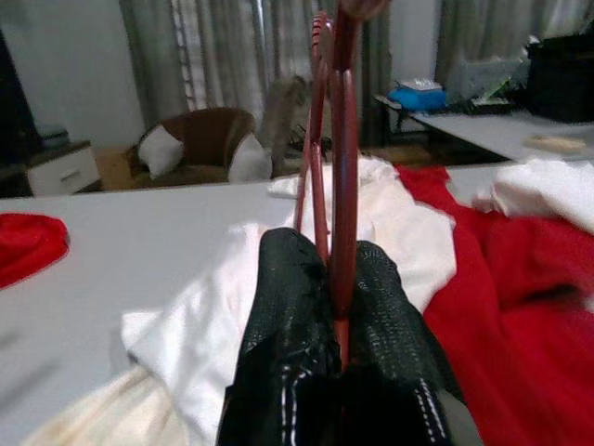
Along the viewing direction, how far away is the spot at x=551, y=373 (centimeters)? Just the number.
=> 21.9
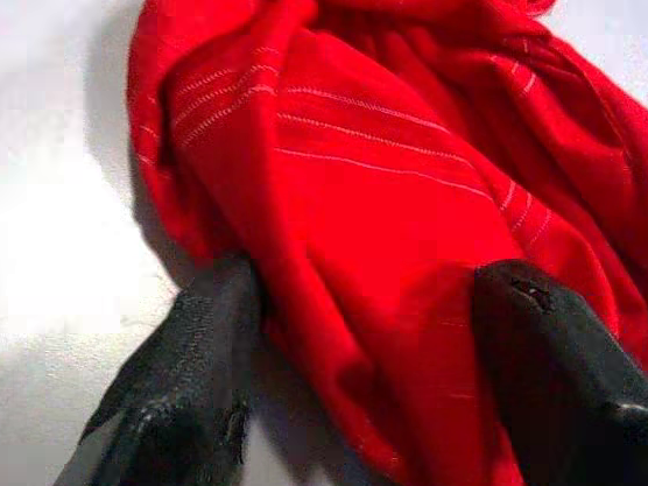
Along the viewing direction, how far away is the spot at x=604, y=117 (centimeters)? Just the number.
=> 13.3
